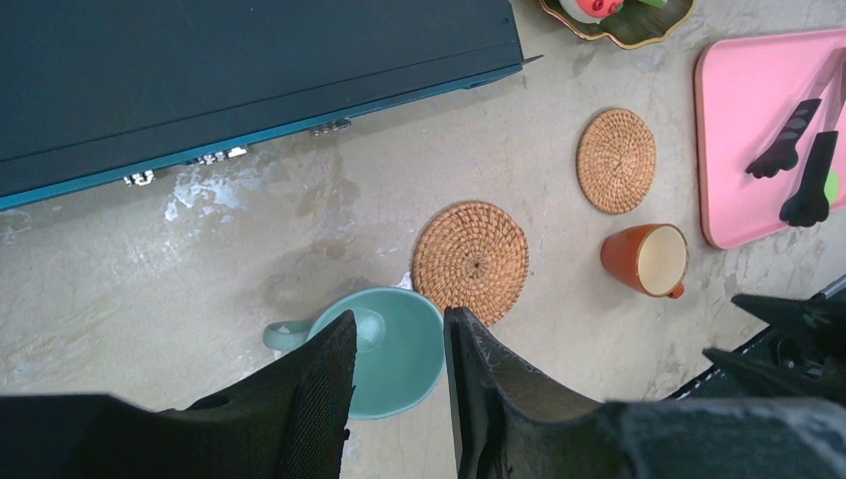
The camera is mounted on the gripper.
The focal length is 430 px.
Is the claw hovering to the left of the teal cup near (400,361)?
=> no
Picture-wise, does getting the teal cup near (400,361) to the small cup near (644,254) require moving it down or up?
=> up
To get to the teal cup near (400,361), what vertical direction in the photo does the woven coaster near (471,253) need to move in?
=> down
